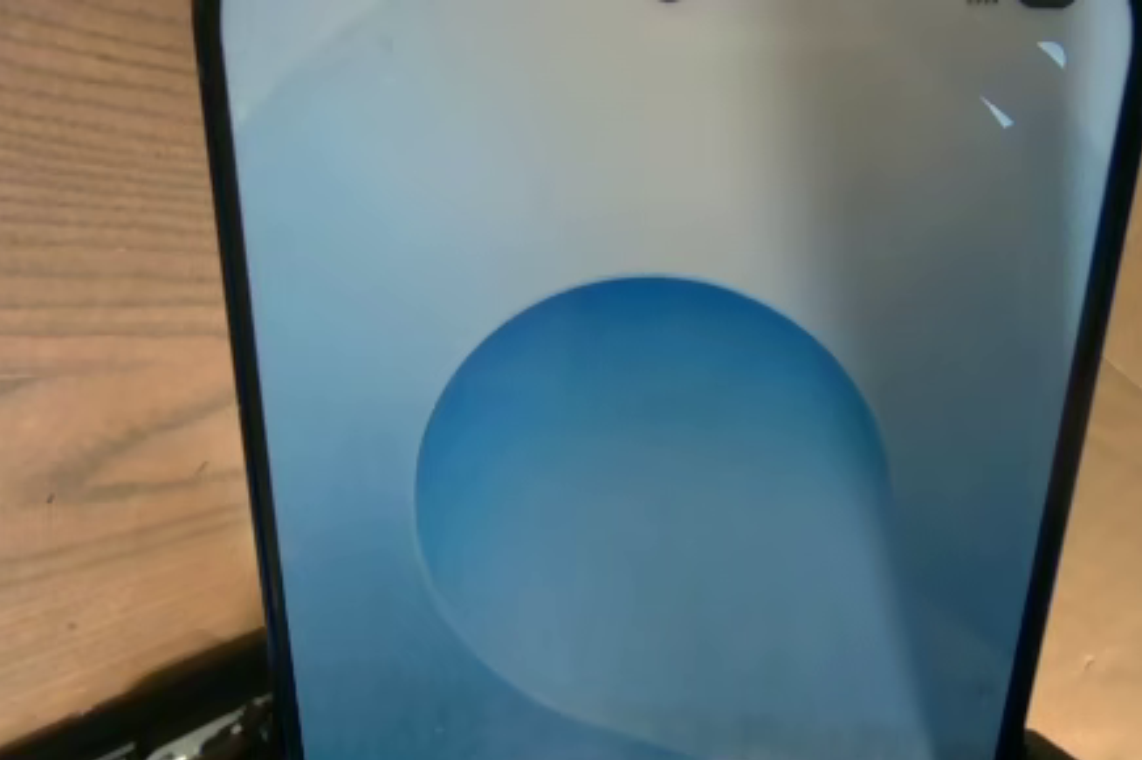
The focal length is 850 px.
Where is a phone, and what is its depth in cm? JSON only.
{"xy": [671, 250], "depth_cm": 7.1}
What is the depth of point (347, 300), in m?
0.072
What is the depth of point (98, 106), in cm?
17.5
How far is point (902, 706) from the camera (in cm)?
8.4
